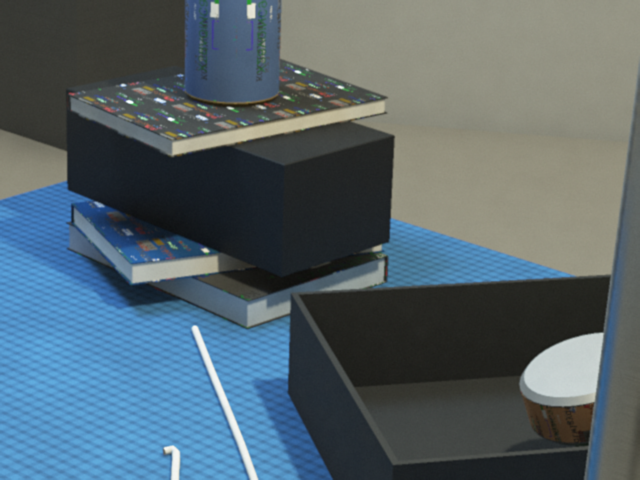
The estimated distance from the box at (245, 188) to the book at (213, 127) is 5 centimetres.
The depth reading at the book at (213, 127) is 142 centimetres.
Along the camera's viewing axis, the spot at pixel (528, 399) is 118 centimetres out.
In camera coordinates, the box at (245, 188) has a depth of 142 centimetres.
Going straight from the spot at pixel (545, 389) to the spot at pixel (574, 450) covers 9 centimetres.
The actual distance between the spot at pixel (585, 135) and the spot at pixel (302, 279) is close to 292 centimetres.
